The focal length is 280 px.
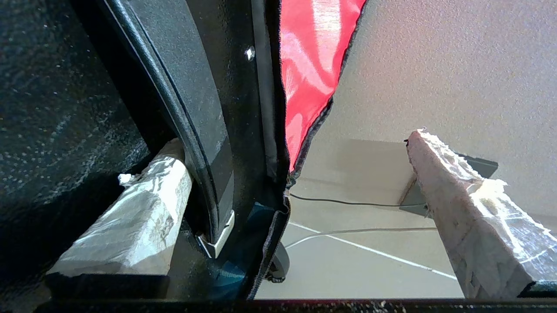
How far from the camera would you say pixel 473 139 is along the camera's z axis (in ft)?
1.318

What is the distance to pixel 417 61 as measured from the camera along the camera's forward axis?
35.4 cm

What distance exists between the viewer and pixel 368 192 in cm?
55.2

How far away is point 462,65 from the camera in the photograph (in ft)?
1.114

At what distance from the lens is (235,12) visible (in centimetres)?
16.6

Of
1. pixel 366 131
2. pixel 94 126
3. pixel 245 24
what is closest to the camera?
pixel 94 126

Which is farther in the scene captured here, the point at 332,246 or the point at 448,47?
the point at 332,246

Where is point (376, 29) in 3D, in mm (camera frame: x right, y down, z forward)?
(120, -162, 349)

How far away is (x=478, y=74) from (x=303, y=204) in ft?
1.449

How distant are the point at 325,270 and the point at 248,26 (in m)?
0.689

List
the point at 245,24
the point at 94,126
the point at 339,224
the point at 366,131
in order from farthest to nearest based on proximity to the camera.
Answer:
the point at 339,224 > the point at 366,131 > the point at 245,24 > the point at 94,126

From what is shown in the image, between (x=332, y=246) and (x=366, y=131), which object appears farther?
(x=332, y=246)

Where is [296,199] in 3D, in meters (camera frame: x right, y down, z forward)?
(0.038, 0.100, 0.667)

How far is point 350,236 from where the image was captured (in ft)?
2.227

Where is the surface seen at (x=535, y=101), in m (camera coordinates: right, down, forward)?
(0.307, -0.068, 0.332)

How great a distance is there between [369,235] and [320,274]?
0.608ft

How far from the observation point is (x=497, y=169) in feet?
1.359

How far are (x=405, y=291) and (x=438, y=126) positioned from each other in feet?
1.471

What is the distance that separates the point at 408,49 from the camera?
34.9 centimetres

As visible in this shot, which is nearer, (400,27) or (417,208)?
(400,27)

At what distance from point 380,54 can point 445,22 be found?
0.261 feet

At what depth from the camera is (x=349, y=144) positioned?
492 mm

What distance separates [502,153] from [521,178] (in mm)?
51
